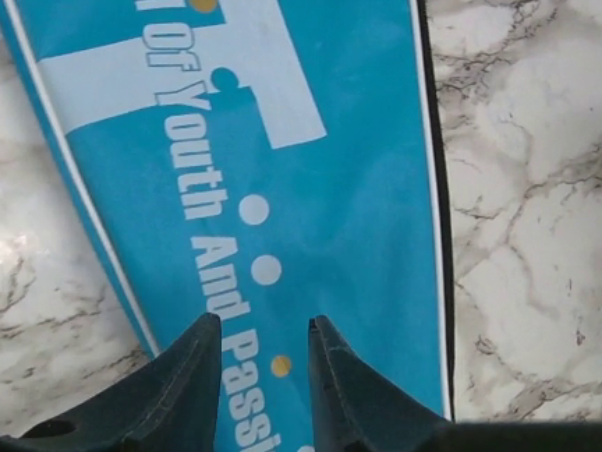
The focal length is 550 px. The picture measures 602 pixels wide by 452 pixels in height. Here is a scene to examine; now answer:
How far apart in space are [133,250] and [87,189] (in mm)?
27

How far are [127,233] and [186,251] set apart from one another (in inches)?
0.86

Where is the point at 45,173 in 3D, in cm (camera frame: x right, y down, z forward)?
(-10.1, -2.0, 21.3)

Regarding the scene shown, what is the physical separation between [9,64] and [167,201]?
85 millimetres

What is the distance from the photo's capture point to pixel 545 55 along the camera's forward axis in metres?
0.326

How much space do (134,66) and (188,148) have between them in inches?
1.43

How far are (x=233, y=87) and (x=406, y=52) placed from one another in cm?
7.5

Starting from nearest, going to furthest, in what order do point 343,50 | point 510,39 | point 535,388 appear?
point 343,50
point 535,388
point 510,39

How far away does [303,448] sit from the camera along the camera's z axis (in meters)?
0.213

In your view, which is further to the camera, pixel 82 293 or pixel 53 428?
pixel 82 293

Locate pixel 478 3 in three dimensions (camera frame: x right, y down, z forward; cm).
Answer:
(9.8, -12.3, 31.0)

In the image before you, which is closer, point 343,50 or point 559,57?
point 343,50

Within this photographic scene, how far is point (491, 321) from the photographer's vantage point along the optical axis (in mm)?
289

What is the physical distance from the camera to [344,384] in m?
0.094

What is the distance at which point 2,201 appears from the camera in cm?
20.6

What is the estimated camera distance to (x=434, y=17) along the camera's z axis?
0.296 m

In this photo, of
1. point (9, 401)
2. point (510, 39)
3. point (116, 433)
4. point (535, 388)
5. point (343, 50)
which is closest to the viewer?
point (116, 433)

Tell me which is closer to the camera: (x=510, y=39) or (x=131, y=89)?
(x=131, y=89)

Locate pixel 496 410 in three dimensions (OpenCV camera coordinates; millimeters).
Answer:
(103, 98, 284)

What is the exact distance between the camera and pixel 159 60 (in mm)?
209

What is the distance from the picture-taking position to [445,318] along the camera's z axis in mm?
224

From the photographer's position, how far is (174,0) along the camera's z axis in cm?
21.6

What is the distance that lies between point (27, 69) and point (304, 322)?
0.457 ft
